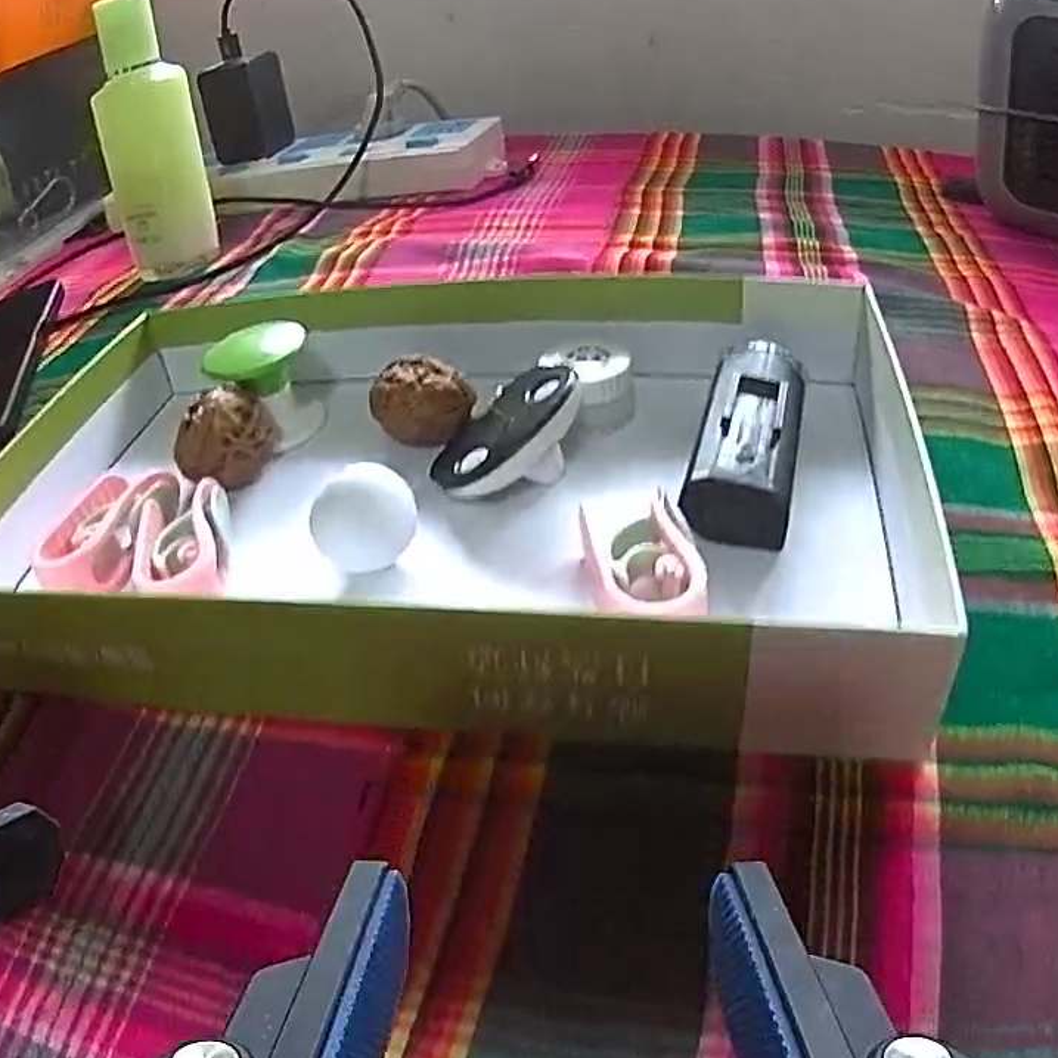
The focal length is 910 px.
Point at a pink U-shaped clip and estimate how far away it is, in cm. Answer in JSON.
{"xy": [649, 567], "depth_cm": 19.6}
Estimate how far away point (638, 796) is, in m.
0.17
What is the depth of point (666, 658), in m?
0.15
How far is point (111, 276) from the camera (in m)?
0.42
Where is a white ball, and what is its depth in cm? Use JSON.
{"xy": [363, 514], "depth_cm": 20.5}
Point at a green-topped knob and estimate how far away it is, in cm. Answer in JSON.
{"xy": [257, 360], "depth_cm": 24.4}
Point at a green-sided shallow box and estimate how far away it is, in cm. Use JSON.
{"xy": [831, 647], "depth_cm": 14.7}
